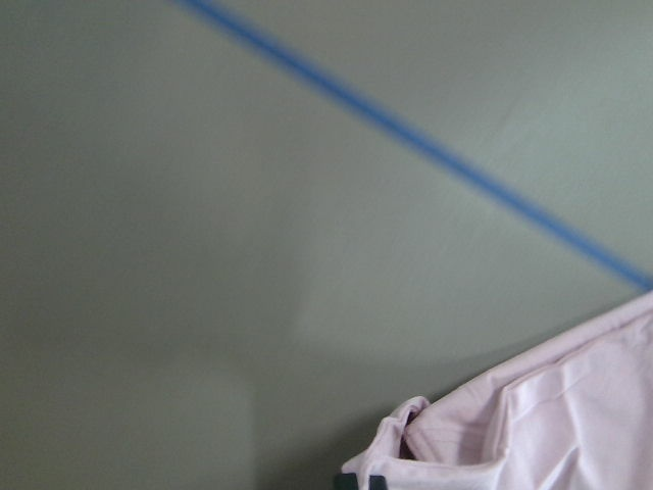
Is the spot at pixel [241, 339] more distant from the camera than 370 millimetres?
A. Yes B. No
B
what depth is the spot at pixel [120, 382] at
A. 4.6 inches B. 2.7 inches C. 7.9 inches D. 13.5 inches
C
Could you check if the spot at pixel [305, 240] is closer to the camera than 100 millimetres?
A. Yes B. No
B
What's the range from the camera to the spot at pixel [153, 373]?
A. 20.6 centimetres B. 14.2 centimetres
A
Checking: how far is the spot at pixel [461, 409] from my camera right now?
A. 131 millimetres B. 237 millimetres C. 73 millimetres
B
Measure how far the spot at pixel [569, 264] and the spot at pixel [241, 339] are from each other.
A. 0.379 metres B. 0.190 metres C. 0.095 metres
B
